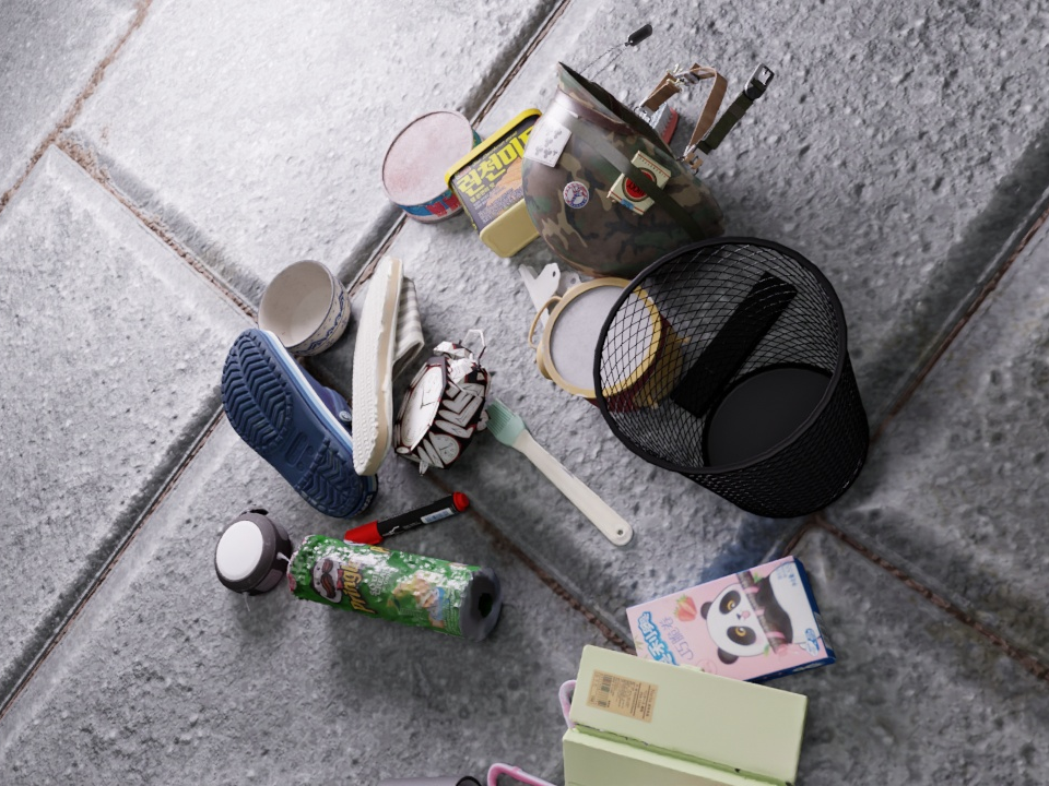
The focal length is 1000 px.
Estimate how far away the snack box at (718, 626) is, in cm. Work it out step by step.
Edges: (636, 653), (814, 597)
Real size across the view ≈ 15.6 cm
Apparent size = √((814 - 636)² + (653 - 597)²) = 187 px
Depth = focal length × real size / apparent size = 1000 × 15.6 / 187 = 83.4 cm
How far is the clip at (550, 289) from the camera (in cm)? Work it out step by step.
Edges: (533, 308), (577, 274)
Real size across the view ≈ 5.9 cm
Apparent size = √((577 - 533)² + (308 - 274)²) = 56 px
Depth = focal length × real size / apparent size = 1000 × 5.9 / 56 = 105.4 cm
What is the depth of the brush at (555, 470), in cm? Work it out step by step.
Edges: (486, 406), (626, 543)
Real size across the view ≈ 19.4 cm
Apparent size = √((626 - 486)² + (543 - 406)²) = 196 px
Depth = focal length × real size / apparent size = 1000 × 19.4 / 196 = 99.0 cm
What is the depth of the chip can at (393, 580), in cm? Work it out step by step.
Edges: (290, 560), (501, 609)
Real size across the view ≈ 21.7 cm
Apparent size = √((501 - 290)² + (609 - 560)²) = 217 px
Depth = focal length × real size / apparent size = 1000 × 21.7 / 217 = 100.0 cm
